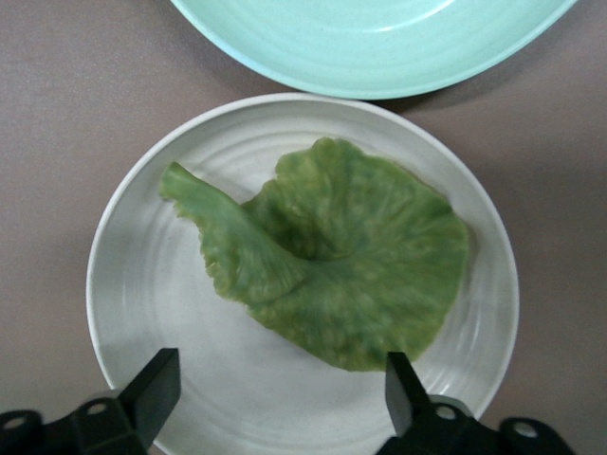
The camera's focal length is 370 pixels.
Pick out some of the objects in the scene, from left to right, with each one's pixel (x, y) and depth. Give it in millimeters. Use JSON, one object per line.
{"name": "white plate", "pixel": [247, 390], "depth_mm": 199}
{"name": "green lettuce leaf", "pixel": [352, 259], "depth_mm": 173}
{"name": "turquoise plate", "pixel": [362, 49], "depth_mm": 150}

